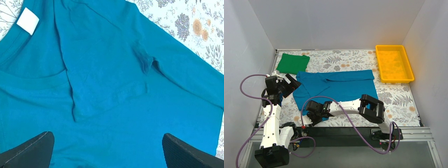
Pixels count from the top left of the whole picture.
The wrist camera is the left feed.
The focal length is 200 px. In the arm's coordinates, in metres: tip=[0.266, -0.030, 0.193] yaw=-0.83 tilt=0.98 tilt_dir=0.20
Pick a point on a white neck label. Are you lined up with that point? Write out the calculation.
White neck label: at (28, 21)
Going straight down, the gripper lands at: (32, 116)
Offset right in the image ≈ -0.006 m
Offset up in the image ≈ 0.127 m
Image right, in the arm's axes = (cos(yaw), sin(yaw)) = (cos(-0.83), sin(-0.83)) = (0.675, -0.738)
Image up, in the arm's axes = (-sin(yaw), cos(yaw)) = (0.738, 0.675)
Move = offset right × image right + offset up × image up = -0.006 × (0.675, -0.738) + 0.127 × (0.738, 0.675) = (0.090, 0.090) m
Target = tip + move = (0.266, -0.030) + (0.090, 0.090) = (0.356, 0.060) m
Length of the move = √(0.090² + 0.090²) = 0.127 m
Lined up (within 0.02 m)? 0.127 ≥ 0.02, so no
